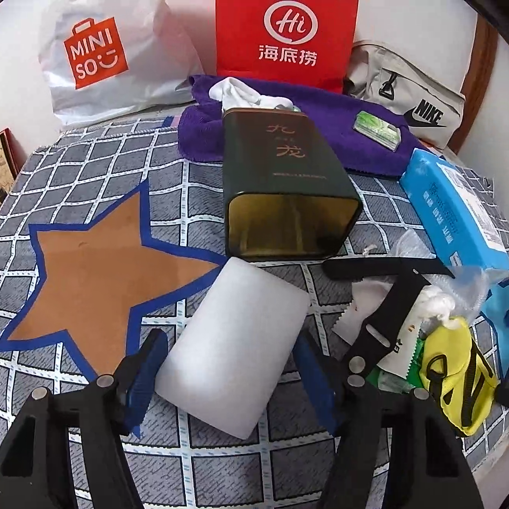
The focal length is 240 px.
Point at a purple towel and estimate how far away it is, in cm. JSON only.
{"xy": [336, 118], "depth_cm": 30.1}
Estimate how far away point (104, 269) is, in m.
0.156
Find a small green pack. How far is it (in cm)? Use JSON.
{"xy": [377, 127], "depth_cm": 26.4}
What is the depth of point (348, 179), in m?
0.124
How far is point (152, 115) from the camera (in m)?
0.280
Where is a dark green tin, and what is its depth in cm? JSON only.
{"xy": [285, 184], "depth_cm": 11.6}
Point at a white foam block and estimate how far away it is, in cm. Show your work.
Pixel: (238, 345)
Endpoints: (187, 321), (282, 371)
Apparent span = sqrt((282 - 187)^2 + (371 - 321)^2) = 107 px
True span ≈ 5.1 cm
Distance = focal length * true span / apparent span = 240 * 5.1 / 107 = 11.4 cm
